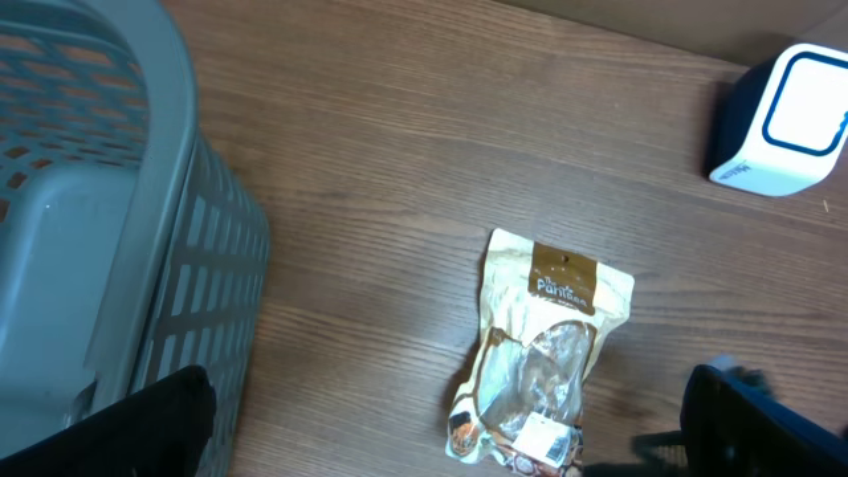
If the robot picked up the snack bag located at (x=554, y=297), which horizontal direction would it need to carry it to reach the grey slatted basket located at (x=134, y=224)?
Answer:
left
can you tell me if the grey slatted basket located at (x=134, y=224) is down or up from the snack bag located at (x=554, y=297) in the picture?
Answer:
up
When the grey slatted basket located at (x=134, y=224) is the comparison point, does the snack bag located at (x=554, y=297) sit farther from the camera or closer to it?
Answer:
farther
